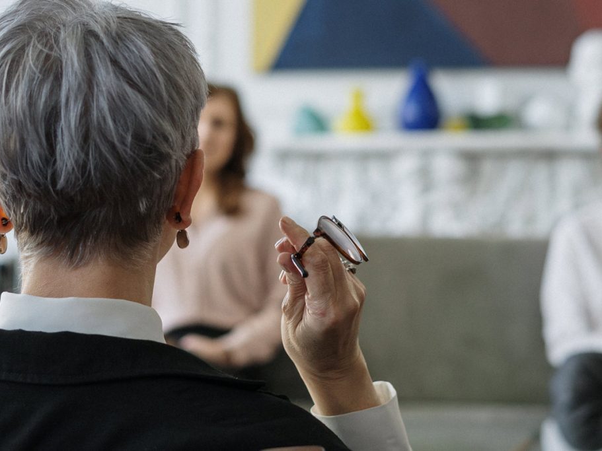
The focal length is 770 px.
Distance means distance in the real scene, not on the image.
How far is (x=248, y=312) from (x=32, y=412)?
1.79 m

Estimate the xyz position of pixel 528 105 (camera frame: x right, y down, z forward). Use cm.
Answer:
(95, -50, 323)

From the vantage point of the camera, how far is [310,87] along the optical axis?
3396 millimetres

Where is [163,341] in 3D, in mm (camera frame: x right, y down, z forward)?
(-130, 109, 730)

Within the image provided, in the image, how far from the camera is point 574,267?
2.42 m

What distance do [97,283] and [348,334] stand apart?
26 cm

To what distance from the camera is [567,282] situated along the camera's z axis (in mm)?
2375

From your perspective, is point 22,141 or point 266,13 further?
point 266,13

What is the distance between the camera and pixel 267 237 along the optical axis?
7.95ft

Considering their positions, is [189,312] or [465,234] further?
[465,234]

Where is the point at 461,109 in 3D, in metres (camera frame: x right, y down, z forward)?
(0.69, -0.50, 3.29)

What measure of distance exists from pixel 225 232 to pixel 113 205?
169 centimetres

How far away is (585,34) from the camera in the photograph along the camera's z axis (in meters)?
3.21

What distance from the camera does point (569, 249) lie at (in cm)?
243

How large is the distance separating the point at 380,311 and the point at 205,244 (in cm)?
59

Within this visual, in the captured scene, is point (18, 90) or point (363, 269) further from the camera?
point (363, 269)

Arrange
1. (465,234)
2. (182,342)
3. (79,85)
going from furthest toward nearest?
(465,234) → (182,342) → (79,85)

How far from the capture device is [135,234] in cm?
74

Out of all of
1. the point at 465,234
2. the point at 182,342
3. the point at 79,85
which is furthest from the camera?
the point at 465,234

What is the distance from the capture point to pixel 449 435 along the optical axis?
213 cm

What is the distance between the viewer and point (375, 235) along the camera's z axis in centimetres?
257

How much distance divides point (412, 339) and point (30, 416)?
1.91m

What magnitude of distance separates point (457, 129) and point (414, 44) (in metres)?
0.42
